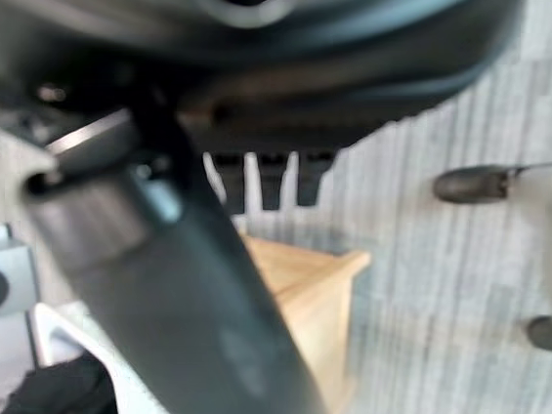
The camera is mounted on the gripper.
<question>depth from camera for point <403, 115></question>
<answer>Roughly 2.5 in from the viewpoint.</answer>
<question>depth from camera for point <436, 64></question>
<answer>Roughly 1.9 in from the viewpoint.</answer>
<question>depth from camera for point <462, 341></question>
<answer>Roughly 24.4 in from the viewpoint.</answer>
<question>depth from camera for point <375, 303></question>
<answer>Roughly 27.5 in from the viewpoint.</answer>
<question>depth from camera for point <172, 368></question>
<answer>Roughly 1.7 in from the viewpoint.</answer>
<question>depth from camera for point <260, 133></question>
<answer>Roughly 3.3 in from the viewpoint.</answer>
